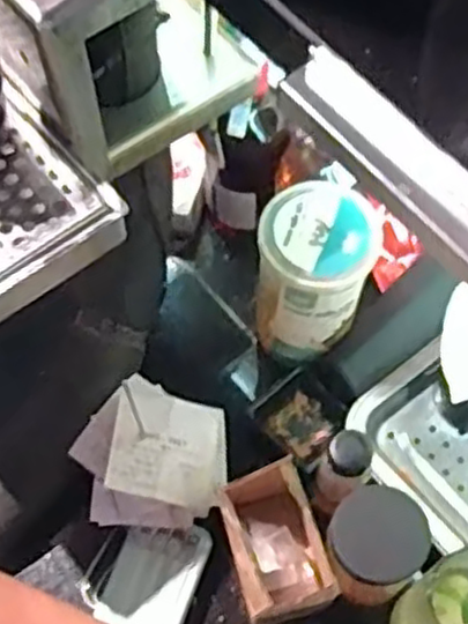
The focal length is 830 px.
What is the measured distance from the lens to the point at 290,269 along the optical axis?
1.953ft

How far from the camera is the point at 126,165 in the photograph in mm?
568

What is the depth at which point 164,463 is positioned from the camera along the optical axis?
60.5 cm

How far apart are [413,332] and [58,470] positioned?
0.31 metres

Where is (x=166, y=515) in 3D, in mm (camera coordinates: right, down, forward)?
(-51, 153, 611)

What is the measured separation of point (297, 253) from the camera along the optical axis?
0.60 metres

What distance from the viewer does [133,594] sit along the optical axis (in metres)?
0.60

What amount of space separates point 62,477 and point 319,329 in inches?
9.19

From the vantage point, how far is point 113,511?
614mm

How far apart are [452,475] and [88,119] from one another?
384mm

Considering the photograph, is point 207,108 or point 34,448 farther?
point 34,448

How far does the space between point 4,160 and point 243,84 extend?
183 millimetres

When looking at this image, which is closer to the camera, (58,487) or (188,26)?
(188,26)

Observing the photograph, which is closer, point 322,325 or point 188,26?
point 188,26

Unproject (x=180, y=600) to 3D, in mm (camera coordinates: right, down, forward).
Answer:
(-40, 215, 599)

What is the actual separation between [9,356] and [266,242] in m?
0.24

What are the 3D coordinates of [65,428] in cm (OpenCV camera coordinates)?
(-13.3, 9.2, 65.1)

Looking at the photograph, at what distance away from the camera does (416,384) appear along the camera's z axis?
67.2 centimetres

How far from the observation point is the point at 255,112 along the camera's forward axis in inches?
26.45

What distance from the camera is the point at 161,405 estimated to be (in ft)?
2.08

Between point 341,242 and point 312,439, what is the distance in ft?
0.57
